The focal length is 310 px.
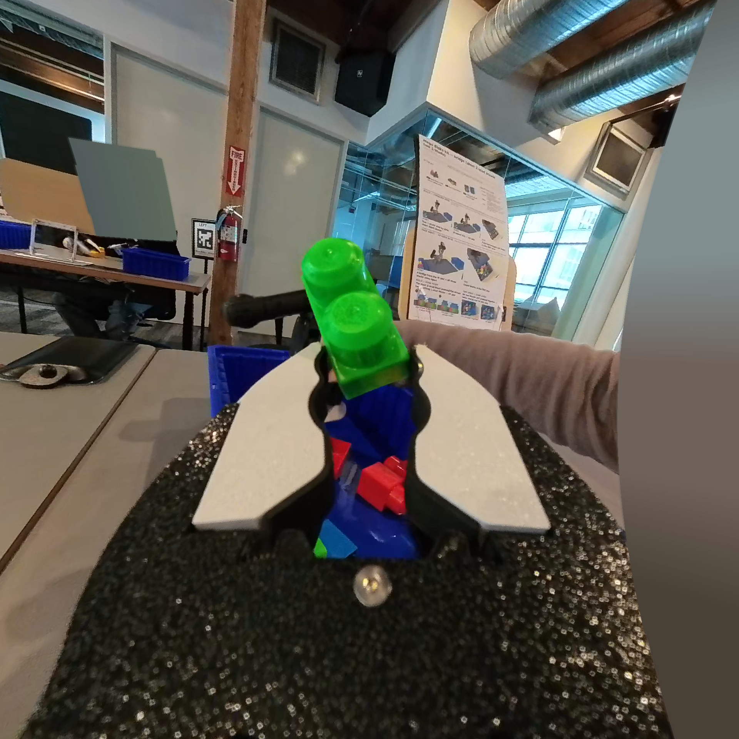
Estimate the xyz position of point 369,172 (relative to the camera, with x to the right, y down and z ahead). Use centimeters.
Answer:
(-0.2, -252.7, 397.1)

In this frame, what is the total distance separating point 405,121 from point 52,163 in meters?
2.70

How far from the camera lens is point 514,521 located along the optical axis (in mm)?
63

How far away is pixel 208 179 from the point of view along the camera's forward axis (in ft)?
10.56

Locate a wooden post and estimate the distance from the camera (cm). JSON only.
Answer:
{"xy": [236, 200], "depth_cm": 222.9}

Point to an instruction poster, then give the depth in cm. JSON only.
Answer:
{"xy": [460, 232], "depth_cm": 73.3}

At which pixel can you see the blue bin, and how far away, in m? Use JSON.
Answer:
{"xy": [244, 368], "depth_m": 0.450}

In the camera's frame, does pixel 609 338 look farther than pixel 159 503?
Yes

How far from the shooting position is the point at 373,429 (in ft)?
1.69

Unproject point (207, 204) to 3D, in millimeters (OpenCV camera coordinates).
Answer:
(-1712, -1748, 3279)

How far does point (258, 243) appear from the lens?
3.60m

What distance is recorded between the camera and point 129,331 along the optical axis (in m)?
1.98

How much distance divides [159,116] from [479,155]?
3796 mm

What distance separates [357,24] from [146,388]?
368.4 cm

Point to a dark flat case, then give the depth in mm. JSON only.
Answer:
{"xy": [68, 360], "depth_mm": 475}

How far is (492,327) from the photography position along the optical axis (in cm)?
78.7

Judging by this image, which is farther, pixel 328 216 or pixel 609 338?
pixel 609 338

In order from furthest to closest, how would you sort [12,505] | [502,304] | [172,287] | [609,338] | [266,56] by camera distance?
[609,338]
[266,56]
[172,287]
[502,304]
[12,505]

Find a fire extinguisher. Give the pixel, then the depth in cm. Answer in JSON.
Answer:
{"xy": [228, 236], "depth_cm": 221.7}

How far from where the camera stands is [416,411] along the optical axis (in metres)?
0.11

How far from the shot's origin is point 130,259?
149.7 cm

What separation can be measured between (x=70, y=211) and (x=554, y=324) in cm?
489.5

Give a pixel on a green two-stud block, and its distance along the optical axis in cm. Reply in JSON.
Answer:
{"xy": [351, 316], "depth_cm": 11.3}
